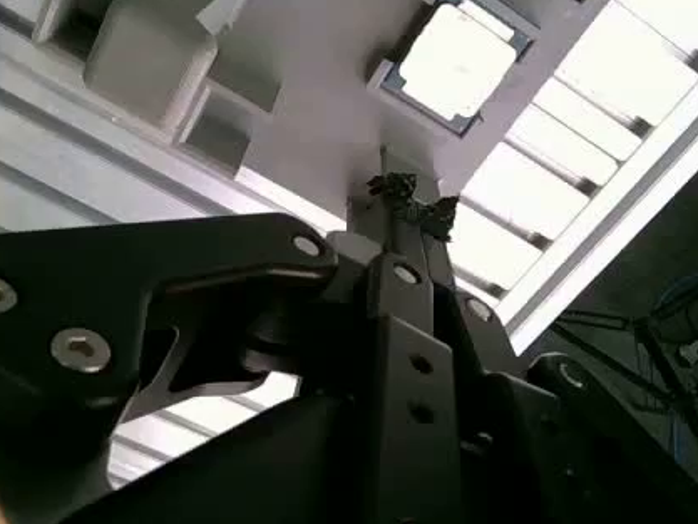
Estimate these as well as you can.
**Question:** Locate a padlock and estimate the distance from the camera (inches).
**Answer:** not in frame

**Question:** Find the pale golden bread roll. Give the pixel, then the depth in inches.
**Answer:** can't see any pale golden bread roll

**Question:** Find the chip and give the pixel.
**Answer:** (459, 57)

